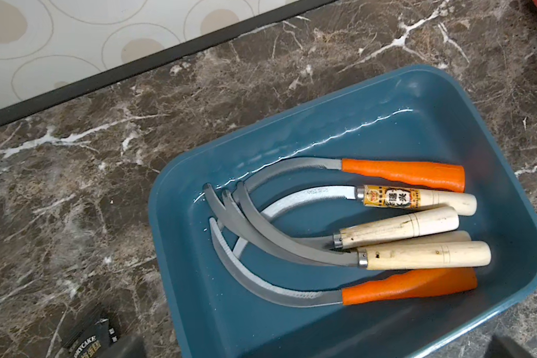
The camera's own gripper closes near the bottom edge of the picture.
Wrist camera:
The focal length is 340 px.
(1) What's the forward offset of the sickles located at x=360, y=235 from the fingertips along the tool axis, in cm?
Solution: 23.0
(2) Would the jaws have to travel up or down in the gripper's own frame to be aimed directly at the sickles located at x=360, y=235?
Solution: down
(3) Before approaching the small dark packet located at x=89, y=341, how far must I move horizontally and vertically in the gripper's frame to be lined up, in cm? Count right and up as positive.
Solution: (-22.3, -21.5)
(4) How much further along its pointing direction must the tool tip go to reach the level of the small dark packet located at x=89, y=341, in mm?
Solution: 163
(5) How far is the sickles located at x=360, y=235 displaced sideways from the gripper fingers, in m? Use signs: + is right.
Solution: 0.047
